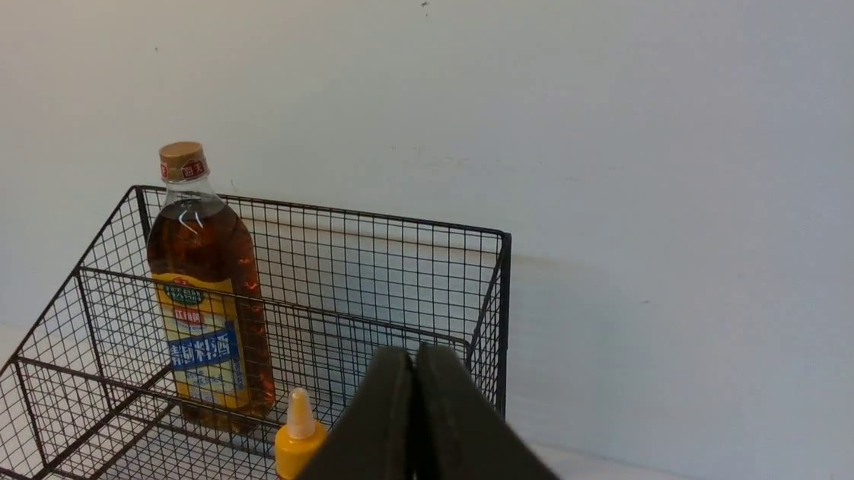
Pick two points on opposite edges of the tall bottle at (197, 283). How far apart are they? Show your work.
Actual span ≈ 8.2 cm
Opposite edges: (156, 291), (257, 273)
Span in the image = sqrt((257 - 156)^2 + (291 - 273)^2) = 103 px
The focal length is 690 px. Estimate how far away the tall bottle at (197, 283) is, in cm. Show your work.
Distance from the camera = focal length * actual span / span in the image = 690 * 8.2 / 103 = 54.9 cm
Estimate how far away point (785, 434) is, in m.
0.56
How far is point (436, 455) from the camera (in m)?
0.09
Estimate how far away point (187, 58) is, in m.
0.64
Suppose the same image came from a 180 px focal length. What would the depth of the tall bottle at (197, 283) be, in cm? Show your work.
Distance from the camera = focal length * actual span / span in the image = 180 * 8.2 / 103 = 14.3 cm
